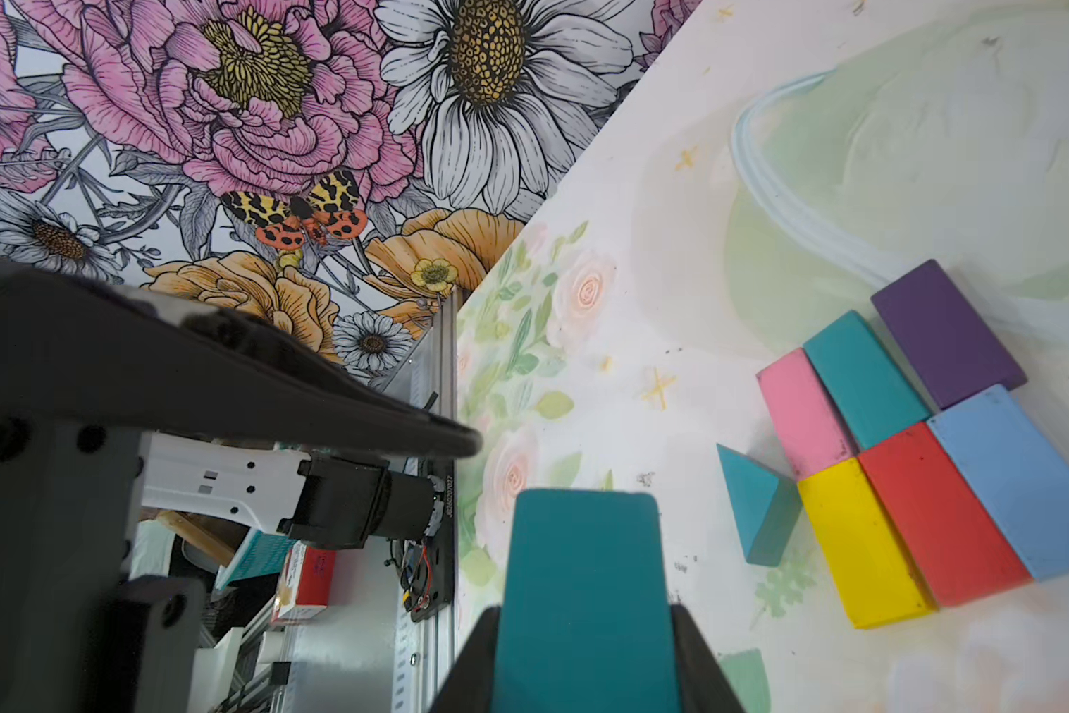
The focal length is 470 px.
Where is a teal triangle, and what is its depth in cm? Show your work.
Location: (759, 506)
Endpoints: (732, 509), (798, 493)
Size in the image = √((798 − 732)² + (509 − 493)²) = 68 px
True size ≈ 3.3 cm
Depth = focal length × true size / size in the image = 470 × 3.3 / 68 = 22.8 cm
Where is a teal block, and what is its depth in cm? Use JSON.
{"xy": [581, 558], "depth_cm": 8.7}
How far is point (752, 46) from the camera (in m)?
0.373
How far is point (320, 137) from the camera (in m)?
0.528
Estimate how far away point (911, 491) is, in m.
0.194
